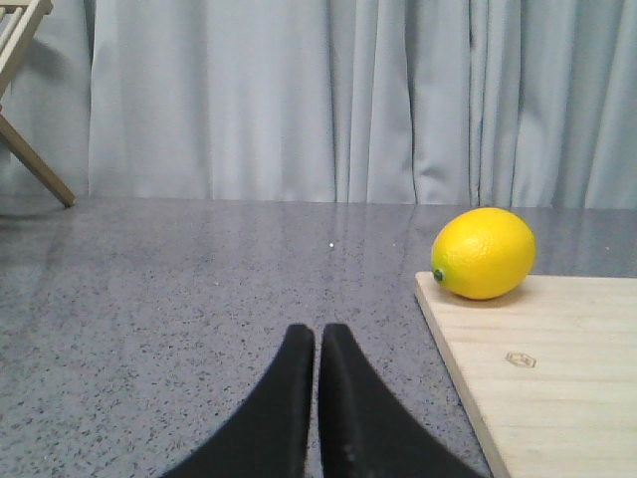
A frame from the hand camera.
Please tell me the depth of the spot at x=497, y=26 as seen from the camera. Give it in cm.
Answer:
Around 67.0 cm.
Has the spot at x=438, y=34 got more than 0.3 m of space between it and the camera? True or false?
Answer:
True
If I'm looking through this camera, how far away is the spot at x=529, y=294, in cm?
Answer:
39.5 cm, roughly.
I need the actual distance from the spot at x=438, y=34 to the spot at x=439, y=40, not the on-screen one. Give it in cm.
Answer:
My estimate is 0.8 cm.
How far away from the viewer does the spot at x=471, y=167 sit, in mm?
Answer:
That's 738 mm.
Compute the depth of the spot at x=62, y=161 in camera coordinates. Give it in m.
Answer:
I'd say 0.733 m.
